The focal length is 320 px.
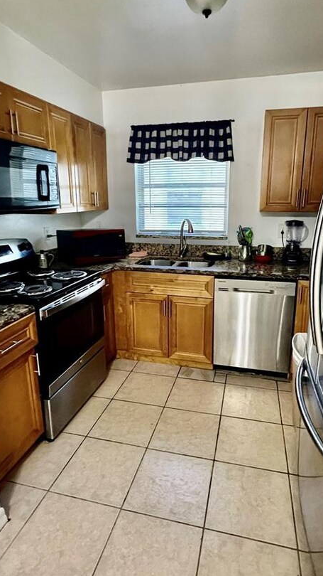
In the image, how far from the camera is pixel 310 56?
231cm

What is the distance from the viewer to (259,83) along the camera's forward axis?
109 inches

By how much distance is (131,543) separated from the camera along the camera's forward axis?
4.84 ft

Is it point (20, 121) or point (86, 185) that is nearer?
point (20, 121)

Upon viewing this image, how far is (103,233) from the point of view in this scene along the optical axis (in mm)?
2944

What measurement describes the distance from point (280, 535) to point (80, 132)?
10.0 ft

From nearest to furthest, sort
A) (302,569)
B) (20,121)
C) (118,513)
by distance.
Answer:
(302,569), (118,513), (20,121)

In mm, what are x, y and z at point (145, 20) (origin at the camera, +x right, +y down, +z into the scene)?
(-92, -1607, 1865)

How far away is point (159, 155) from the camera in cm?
307

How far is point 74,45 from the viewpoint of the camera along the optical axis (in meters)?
2.20

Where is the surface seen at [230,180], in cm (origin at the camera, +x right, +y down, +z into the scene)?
(67, -104, 304)

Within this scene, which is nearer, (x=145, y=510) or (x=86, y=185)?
(x=145, y=510)

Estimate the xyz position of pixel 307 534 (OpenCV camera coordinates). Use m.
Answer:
(0.64, 1.08, 1.42)

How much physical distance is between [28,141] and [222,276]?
171 centimetres

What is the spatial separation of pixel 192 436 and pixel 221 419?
0.27 m

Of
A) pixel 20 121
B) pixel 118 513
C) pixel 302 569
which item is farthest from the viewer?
pixel 20 121

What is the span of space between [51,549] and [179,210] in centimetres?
273

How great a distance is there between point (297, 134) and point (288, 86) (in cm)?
56

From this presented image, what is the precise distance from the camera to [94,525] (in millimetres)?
1559

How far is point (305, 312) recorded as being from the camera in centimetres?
242

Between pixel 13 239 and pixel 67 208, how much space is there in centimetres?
50

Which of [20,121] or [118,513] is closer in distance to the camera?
[118,513]

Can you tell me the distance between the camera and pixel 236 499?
1.66 metres
